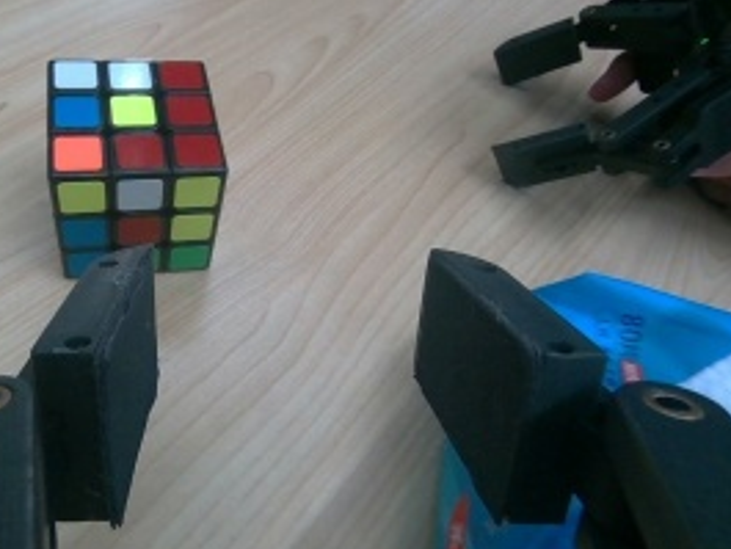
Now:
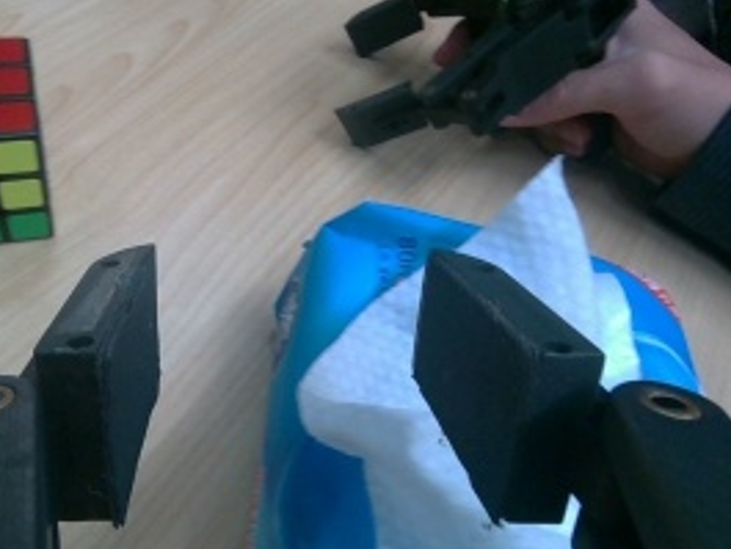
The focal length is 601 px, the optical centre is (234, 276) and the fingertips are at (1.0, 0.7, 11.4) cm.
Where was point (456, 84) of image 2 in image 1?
[640, 130]
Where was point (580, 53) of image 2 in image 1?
out of view
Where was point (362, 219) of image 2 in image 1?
[581, 290]
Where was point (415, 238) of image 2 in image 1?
[642, 317]
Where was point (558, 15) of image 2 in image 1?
out of view
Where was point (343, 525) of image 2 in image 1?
out of view
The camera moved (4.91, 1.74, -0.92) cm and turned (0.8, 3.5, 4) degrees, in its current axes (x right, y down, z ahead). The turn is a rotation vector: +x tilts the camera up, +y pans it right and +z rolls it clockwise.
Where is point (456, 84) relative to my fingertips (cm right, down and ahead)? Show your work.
In image 1: (640, 130)
Lens distortion: small
With the camera's turn undone = (640, 130) rotated by (-0.8, -3.5, -4) degrees = (577, 119)
Parallax in x = 577 - 456 = 121 px
Pixels from centre = 577 - 234 = 343 px
Depth = (focal length * move right - pixels from centre * move ahead) / parallax = (601 * 4.91 - 343 * (-0.92)) / 121 = (2950.91 - (-315.56)) / 121 = 3266.47 / 121 = 27.0 cm
Right of the camera = (x - centre x) * depth / focal length = (456 - 234) * 27.0 / 601 = 10.0 cm
Down from the camera = (y - centre y) * depth / focal length = (84 - 276) * 27.0 / 601 = -8.6 cm
From the fingertips = (right, down, depth) - fingertips = (10.0, -8.6, 27.0) - (1.0, 0.7, 11.4) = (9.0, -9.3, 15.6) cm
Would closing now pinch that exact spot? no
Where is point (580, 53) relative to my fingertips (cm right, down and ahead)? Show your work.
In image 1: out of view, so can't triangulate
Depth: about 25.7 cm
Right of the camera = (x - centre x) * depth / focal length = (580 - 234) * 25.7 / 601 = 14.8 cm
Down from the camera = (y - centre y) * depth / focal length = (53 - 276) * 25.7 / 601 = -9.5 cm
From the fingertips = (right, down, depth) - fingertips = (14.8, -9.5, 25.7) - (1.0, 0.7, 11.4) = (13.8, -10.2, 14.3) cm
Would closing now pinch that exact spot? no
